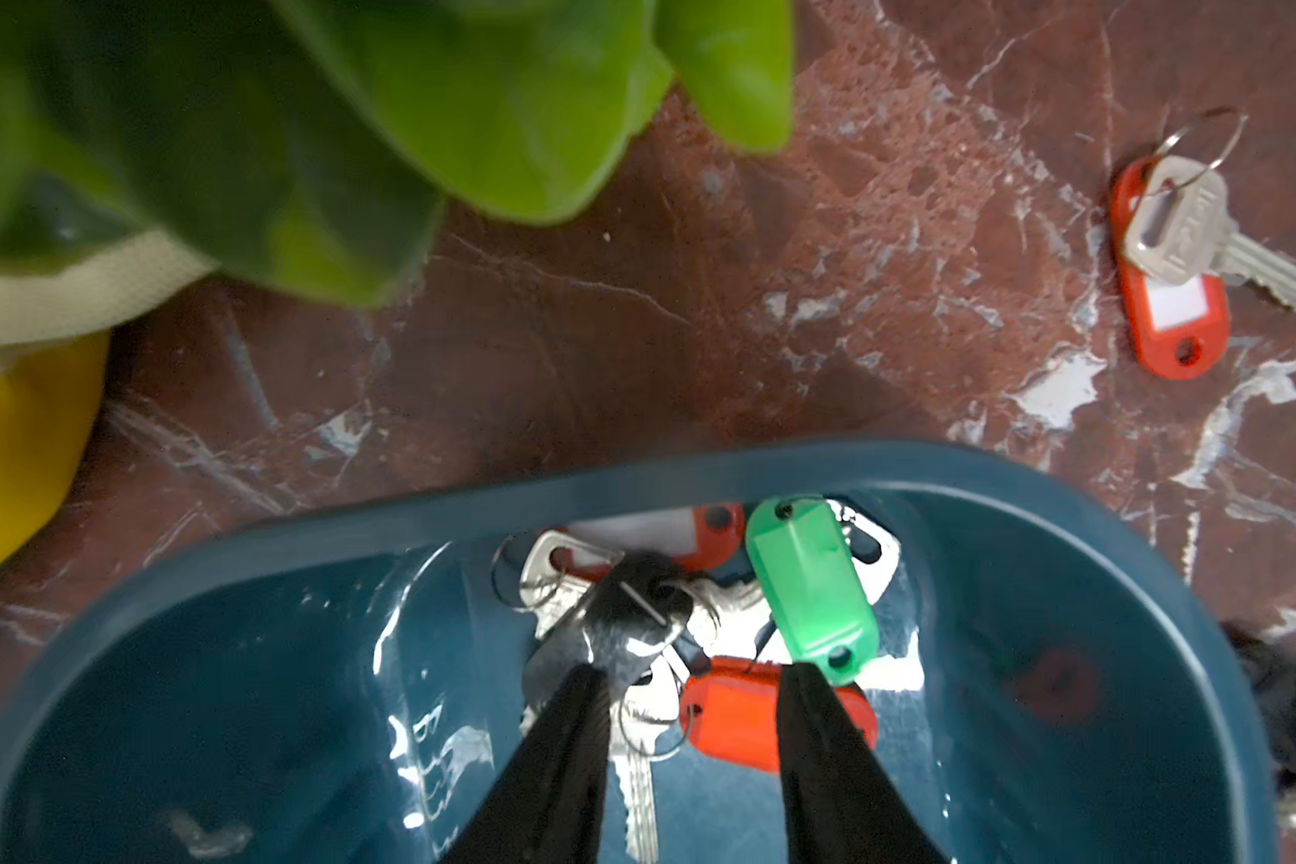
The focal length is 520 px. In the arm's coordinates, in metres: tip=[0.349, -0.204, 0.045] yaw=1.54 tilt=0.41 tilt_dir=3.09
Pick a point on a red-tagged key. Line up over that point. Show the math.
Red-tagged key: pixel (728, 703)
Going straight down, the gripper lands at: (691, 618)
Offset right in the picture: about 0.009 m
Offset up in the picture: about -0.021 m
Picture right, in the arm's axes = (cos(yaw), sin(yaw)) = (cos(1.54), sin(1.54)) = (0.031, 1.000)
Picture up, in the arm's axes = (-sin(yaw), cos(yaw)) = (-1.000, 0.031)
Move = offset right * picture right + offset up * picture up = 0.009 * (0.031, 1.000) + (-0.021) * (-1.000, 0.031) = (0.021, 0.008) m
Target = tip + move = (0.349, -0.204) + (0.021, 0.008) = (0.370, -0.196) m
Length of the move = sqrt(0.021^2 + 0.008^2) = 0.022 m
Lined up before the move (within 0.02 m)? 0.022 >= 0.02, so no
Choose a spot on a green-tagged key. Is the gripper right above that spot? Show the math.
Green-tagged key: pixel (796, 541)
Going straight down, the gripper lands at: (691, 618)
Offset right in the picture: about 0.023 m
Offset up in the picture: about 0.018 m
Picture right, in the arm's axes = (cos(yaw), sin(yaw)) = (cos(1.54), sin(1.54)) = (0.031, 1.000)
Picture up, in the arm's axes = (-sin(yaw), cos(yaw)) = (-1.000, 0.031)
Move = offset right * picture right + offset up * picture up = 0.023 * (0.031, 1.000) + 0.018 * (-1.000, 0.031) = (-0.017, 0.024) m
Target = tip + move = (0.349, -0.204) + (-0.017, 0.024) = (0.332, -0.180) m
Length of the move = sqrt((-0.017)^2 + 0.024^2) = 0.029 m
Lined up (within 0.02 m)? 0.029 >= 0.02, so no
